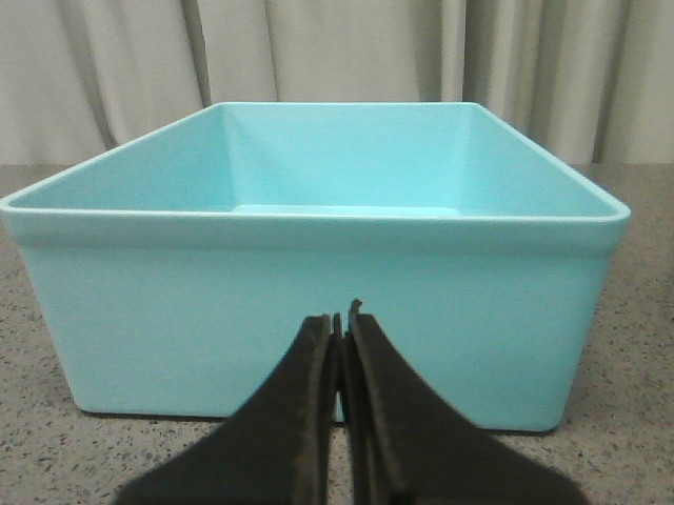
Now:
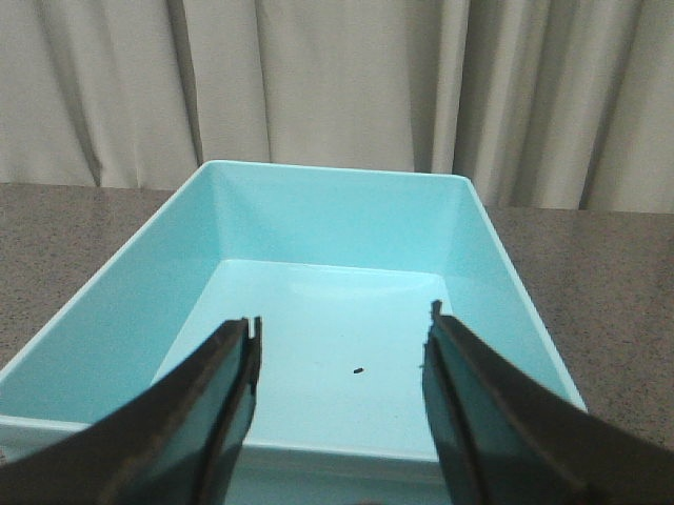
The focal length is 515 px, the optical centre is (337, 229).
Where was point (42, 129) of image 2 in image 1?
[60, 109]
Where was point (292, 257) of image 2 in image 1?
[305, 200]
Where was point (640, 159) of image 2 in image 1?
[651, 109]
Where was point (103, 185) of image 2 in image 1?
hidden
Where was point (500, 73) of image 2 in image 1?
[503, 28]
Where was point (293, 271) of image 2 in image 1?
[306, 213]
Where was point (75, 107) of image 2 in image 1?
[91, 86]
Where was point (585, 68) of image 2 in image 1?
[587, 18]
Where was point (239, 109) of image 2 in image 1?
[249, 77]
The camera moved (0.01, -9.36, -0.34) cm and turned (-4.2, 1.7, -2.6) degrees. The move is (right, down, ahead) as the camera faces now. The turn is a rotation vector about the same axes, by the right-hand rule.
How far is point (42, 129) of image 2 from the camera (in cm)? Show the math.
In image 1: (60, 109)
Lens distortion: small
Without the rotation = (60, 109) rotated by (4.2, -1.7, 2.6) degrees = (41, 53)
Disparity in y = 53 - 129 = -76 px
Pixels from centre = 53 - 229 = -176 px
Depth = (focal length · move down - pixels from centre · move ahead) / disparity = (515 · (-9.36) - (-176) · (-0.34)) / (-76) = (-4820.4 - 59.84) / (-76) = -4880.24 / (-76) = 64.2 cm
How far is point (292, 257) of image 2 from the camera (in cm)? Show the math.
In image 1: (305, 200)
Lens distortion: small
Without the rotation = (305, 200) rotated by (4.2, -1.7, 2.6) degrees = (292, 160)
Disparity in y = 160 - 257 = -97 px
Pixels from centre = 160 - 229 = -69 px
Depth = (focal length · move down - pixels from centre · move ahead) / disparity = (515 · (-9.36) - (-69) · (-0.34)) / (-97) = (-4820.4 - 23.46) / (-97) = -4843.86 / (-97) = 49.9 cm
